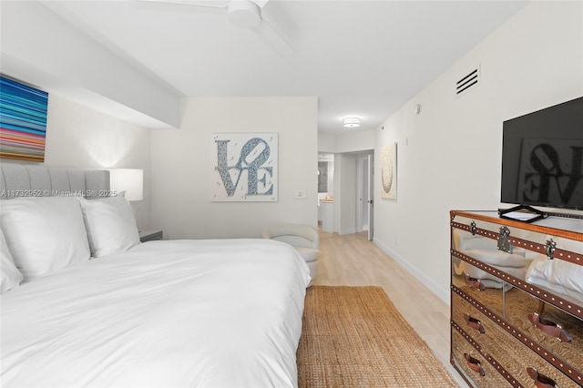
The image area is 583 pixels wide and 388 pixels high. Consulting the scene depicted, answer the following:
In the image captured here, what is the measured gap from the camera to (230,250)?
2176mm

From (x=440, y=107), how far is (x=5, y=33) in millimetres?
3964

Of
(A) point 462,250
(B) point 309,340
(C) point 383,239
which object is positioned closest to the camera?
(A) point 462,250

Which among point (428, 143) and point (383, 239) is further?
point (383, 239)

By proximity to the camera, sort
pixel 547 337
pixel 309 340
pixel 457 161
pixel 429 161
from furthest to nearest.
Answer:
pixel 429 161, pixel 457 161, pixel 309 340, pixel 547 337

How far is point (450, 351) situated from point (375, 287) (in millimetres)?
1446

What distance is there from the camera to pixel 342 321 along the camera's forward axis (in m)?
2.60

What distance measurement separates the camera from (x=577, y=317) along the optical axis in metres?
1.08

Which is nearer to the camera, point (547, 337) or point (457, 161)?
point (547, 337)

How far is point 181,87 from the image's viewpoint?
365 cm

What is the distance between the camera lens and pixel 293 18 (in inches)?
84.8

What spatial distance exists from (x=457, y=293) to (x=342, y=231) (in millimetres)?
5377

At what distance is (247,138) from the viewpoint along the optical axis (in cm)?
402

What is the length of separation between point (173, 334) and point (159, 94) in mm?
3434

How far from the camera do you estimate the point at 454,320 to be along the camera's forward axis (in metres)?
2.00

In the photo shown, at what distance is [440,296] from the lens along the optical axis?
316cm

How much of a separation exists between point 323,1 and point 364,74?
141cm

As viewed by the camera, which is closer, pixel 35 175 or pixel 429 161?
pixel 35 175

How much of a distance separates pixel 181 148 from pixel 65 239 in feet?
8.36

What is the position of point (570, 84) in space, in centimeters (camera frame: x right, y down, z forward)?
(178, -70, 172)

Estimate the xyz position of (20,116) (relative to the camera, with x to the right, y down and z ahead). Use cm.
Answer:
(-215, -62, 214)

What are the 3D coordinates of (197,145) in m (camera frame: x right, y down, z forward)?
(-1.43, -0.74, 4.09)

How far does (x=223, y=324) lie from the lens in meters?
1.02
